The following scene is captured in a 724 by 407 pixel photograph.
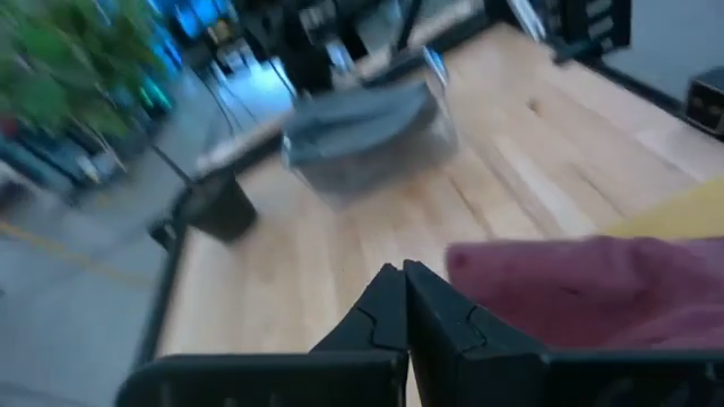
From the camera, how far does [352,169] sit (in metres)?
0.50

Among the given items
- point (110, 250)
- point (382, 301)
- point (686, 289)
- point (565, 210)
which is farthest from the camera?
point (110, 250)

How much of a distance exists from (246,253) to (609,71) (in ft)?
1.94

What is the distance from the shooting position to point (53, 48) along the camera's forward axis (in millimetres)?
379

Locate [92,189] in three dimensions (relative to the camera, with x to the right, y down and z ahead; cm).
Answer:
(-311.2, -20.6, 413.6)

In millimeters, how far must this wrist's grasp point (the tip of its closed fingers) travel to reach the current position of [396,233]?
365

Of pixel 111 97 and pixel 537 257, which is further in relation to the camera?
pixel 111 97

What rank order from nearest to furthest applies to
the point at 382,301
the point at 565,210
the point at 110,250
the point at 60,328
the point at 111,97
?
1. the point at 382,301
2. the point at 565,210
3. the point at 111,97
4. the point at 60,328
5. the point at 110,250

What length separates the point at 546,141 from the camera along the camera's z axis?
453 mm

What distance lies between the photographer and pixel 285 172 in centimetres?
71.2

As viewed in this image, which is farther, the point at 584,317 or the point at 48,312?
the point at 48,312

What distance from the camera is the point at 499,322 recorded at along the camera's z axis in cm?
6.7

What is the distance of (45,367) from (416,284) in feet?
10.50

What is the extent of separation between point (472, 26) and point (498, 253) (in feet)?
2.08

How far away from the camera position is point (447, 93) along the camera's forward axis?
631 mm

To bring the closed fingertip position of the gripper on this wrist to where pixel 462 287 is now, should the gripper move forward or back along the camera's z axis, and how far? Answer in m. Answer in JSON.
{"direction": "forward", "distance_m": 0.127}

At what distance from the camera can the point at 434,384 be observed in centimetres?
7.4

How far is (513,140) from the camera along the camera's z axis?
0.48m

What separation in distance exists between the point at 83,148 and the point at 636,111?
456.9 cm

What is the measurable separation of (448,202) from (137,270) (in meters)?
2.78

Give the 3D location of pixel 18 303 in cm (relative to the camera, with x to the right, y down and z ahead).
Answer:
(-304.1, 84.5, 318.6)

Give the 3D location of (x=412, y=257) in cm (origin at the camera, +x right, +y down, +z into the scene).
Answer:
(5.6, 5.9, 43.6)

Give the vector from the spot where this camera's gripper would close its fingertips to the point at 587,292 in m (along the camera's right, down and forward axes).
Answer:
(0.118, 0.030, 0.100)

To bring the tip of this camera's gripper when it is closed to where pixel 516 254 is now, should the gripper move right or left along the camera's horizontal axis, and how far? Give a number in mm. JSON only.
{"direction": "right", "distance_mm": 85}

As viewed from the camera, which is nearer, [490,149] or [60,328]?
[490,149]

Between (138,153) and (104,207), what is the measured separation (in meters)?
0.86

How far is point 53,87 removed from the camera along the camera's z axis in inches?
15.53
